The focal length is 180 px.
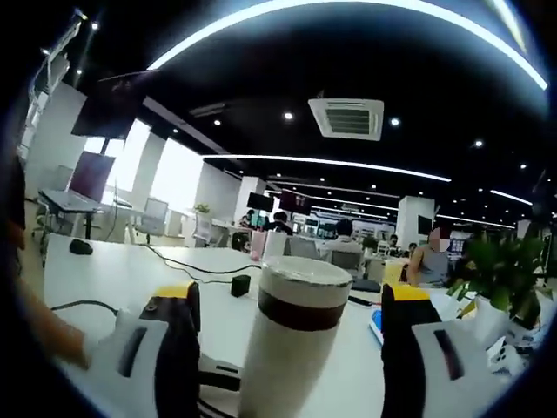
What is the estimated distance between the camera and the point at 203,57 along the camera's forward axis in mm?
1859

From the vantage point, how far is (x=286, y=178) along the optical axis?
634.8 centimetres

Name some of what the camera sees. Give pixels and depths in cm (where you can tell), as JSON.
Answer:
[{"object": "cable", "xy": [210, 281]}, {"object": "pale lid", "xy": [306, 271], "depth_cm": 10.5}, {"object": "green plant", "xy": [499, 271]}]

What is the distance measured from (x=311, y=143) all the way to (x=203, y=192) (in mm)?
3837

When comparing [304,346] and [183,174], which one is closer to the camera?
[304,346]

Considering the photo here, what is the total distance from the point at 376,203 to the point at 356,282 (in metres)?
5.377

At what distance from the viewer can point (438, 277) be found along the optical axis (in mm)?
1141

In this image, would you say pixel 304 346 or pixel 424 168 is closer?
pixel 304 346

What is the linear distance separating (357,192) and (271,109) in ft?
12.694

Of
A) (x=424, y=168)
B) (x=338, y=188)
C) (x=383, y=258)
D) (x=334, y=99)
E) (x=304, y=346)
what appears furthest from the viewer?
(x=338, y=188)

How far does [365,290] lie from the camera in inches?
29.18

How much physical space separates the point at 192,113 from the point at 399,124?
4.239 metres

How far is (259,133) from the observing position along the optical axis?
3.995 metres

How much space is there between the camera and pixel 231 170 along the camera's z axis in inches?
259.43

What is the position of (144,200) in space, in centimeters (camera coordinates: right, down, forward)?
(-371.2, -4.1, 364.9)

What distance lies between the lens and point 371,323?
390 millimetres

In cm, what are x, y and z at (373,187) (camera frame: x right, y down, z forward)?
(274.0, -47.2, 546.1)

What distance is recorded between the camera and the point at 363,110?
2.010 m
